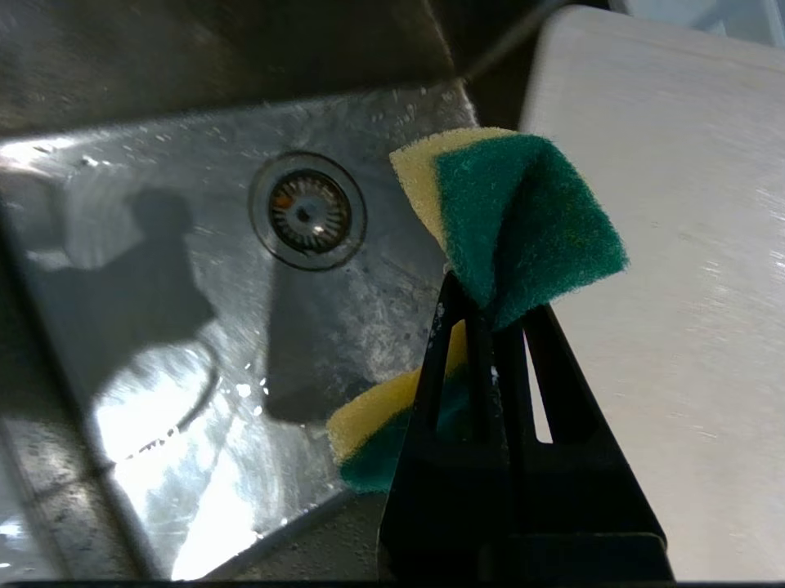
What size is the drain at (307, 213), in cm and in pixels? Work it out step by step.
True size ≈ 11.7 cm
Edge pixels: (307, 153), (307, 269)
Size in pixels = 269 − 153 = 116 px
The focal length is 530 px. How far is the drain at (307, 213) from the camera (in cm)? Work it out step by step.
Depth = focal length × true size / size in pixels = 530 × 11.7 / 116 = 53.5 cm
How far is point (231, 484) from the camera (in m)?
0.452
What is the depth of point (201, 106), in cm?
46.3
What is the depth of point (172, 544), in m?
0.421
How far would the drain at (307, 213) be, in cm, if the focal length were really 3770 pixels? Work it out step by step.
Depth = focal length × true size / size in pixels = 3770 × 11.7 / 116 = 380.2 cm
